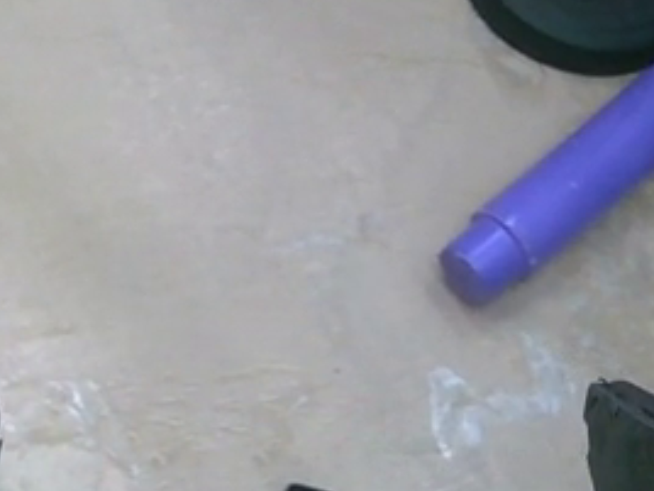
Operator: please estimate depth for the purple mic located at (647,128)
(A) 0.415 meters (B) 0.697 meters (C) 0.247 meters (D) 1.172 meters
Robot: A
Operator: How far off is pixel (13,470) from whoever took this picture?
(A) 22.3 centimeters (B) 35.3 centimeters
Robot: B
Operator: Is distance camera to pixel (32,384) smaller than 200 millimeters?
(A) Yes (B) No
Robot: B
